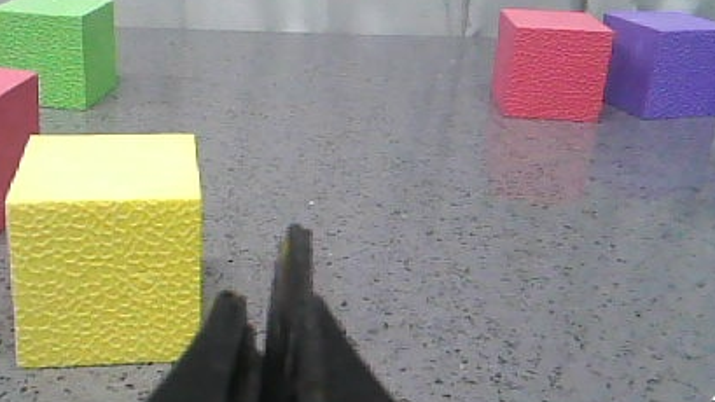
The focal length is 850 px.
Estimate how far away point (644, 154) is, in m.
0.50
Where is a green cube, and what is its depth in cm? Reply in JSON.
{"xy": [60, 37], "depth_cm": 52.5}
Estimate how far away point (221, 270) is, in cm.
35.0
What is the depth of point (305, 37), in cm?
77.2
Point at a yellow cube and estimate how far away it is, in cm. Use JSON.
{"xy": [104, 207], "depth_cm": 26.6}
